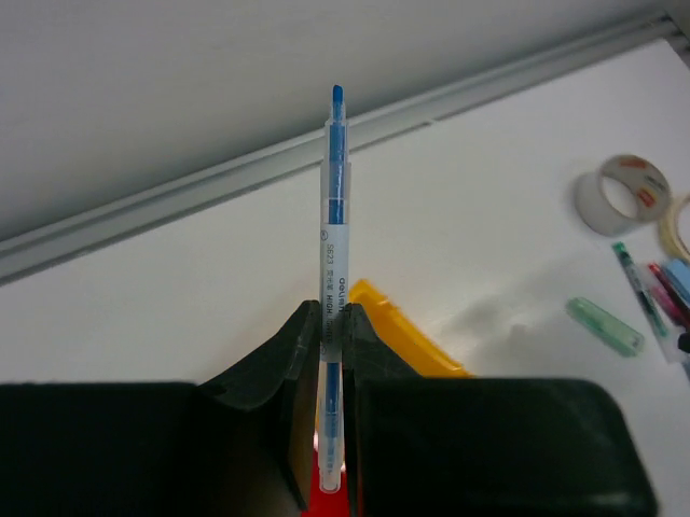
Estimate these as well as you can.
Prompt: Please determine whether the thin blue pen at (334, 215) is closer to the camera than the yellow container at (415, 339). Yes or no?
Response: yes

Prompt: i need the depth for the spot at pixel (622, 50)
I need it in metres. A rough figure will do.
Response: around 0.58 m

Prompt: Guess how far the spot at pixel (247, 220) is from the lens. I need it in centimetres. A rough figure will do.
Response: around 46 cm

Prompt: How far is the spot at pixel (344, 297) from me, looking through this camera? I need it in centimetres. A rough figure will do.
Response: around 14 cm

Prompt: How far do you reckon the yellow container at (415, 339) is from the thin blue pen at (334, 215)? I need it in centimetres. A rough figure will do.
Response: around 25 cm

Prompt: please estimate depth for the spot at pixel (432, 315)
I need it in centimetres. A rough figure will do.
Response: around 45 cm

